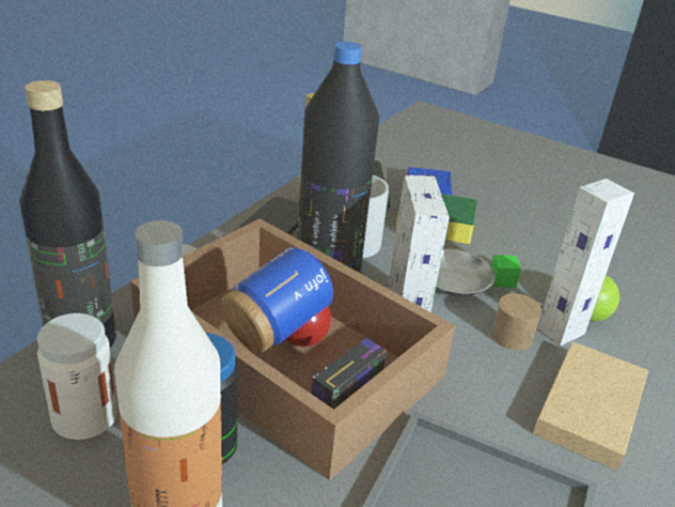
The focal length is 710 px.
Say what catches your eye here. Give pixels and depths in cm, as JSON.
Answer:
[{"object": "jar", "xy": [77, 375], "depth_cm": 64.6}, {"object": "bottle", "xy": [63, 219], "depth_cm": 68.9}, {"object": "box", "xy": [419, 241], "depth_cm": 78.4}]

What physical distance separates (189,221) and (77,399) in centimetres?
171.6

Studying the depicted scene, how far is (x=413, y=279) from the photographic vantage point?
813 mm

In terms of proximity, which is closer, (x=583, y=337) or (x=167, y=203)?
(x=583, y=337)

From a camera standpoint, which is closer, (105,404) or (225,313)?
(105,404)

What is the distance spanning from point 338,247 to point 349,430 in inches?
10.92

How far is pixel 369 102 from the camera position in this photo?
0.809 metres

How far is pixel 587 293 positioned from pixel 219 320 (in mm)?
440

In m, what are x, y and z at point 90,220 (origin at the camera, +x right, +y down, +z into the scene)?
(-0.246, -0.032, 0.710)

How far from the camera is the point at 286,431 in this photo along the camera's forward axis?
69.7 cm

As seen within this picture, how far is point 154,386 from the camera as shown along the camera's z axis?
1.625 ft

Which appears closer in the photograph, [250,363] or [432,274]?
[250,363]

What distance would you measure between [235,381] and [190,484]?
0.363ft

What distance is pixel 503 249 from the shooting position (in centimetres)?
104.9

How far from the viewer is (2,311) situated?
189.7 centimetres

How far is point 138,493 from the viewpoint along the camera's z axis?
0.564 metres

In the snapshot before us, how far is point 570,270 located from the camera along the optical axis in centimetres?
83.0

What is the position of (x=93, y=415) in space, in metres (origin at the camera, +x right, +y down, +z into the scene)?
(-0.233, 0.154, 0.680)
